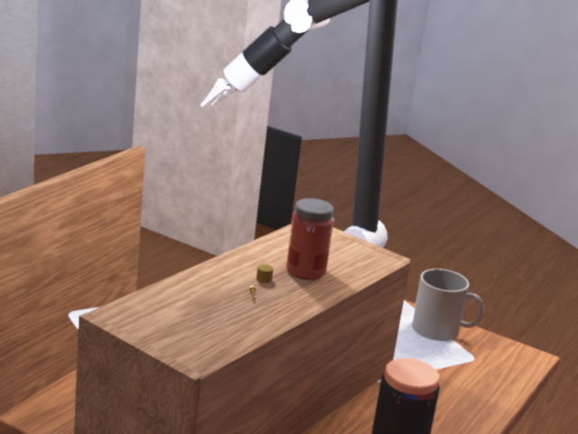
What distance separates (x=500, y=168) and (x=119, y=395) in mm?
3744

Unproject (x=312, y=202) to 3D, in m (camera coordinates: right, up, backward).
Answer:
(0.035, 0.023, -1.629)

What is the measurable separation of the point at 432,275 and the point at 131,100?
10.273ft

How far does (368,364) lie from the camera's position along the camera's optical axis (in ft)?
5.718

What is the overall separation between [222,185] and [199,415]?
2.596 meters

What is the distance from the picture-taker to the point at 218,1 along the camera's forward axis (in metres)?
3.715

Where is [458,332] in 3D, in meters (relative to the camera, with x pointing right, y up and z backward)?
(0.314, -0.213, -1.965)

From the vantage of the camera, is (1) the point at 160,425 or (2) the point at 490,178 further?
(2) the point at 490,178

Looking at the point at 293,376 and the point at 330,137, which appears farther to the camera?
the point at 330,137

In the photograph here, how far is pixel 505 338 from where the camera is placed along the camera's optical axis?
198.3 cm

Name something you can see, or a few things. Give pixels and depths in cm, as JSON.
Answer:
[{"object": "mug", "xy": [442, 305], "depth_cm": 191.6}, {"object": "jar", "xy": [406, 398], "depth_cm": 153.7}]

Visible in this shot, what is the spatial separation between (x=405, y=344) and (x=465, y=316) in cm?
198.1

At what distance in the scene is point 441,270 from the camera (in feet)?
6.507

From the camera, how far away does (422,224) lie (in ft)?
14.998

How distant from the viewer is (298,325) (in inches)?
59.46

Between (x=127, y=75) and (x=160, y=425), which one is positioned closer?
(x=160, y=425)

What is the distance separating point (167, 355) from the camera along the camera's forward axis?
1395 mm

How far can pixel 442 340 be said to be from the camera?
76.62 inches
